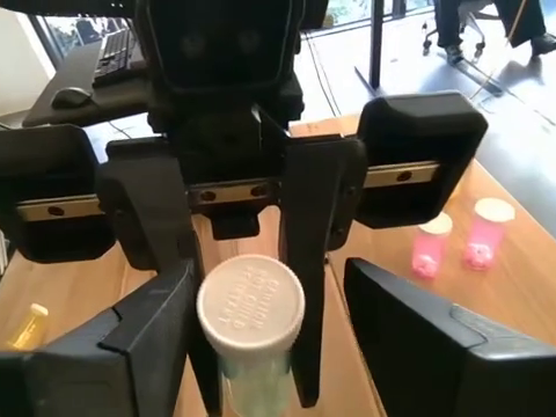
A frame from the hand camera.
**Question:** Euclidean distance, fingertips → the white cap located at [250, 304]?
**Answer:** The white cap located at [250, 304] is located 21 millimetres from the end effector's fingertips.

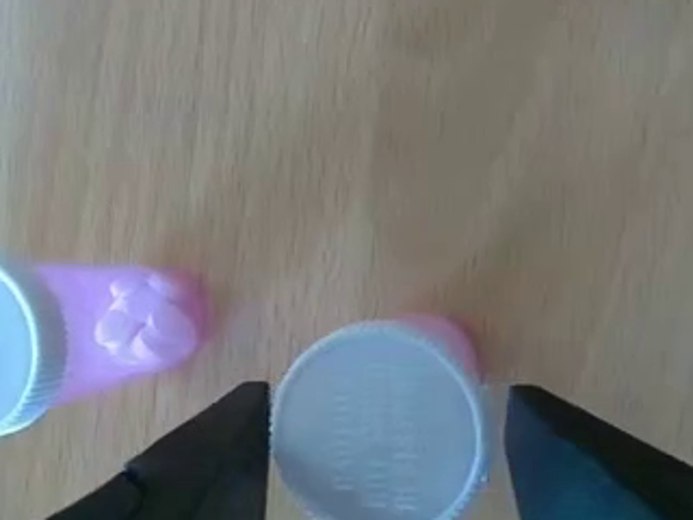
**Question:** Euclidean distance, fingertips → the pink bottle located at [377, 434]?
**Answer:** The pink bottle located at [377, 434] is located 16 millimetres from the end effector's fingertips.

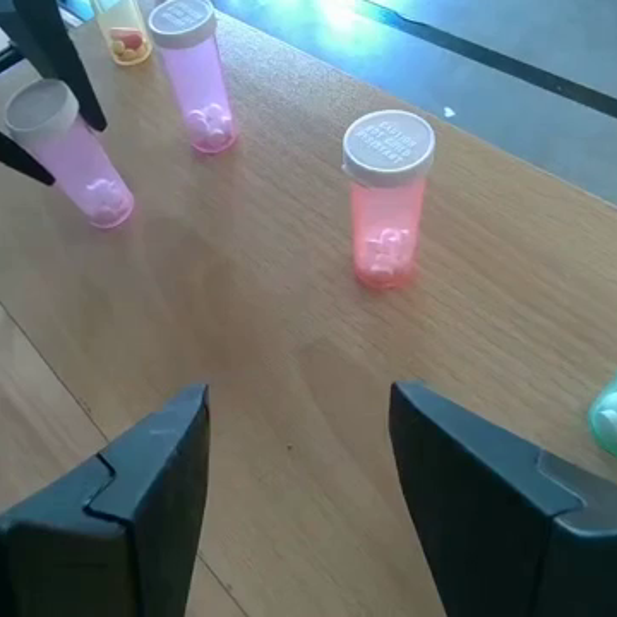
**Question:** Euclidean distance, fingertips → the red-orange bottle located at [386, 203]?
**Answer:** The red-orange bottle located at [386, 203] is located 84 millimetres from the end effector's fingertips.

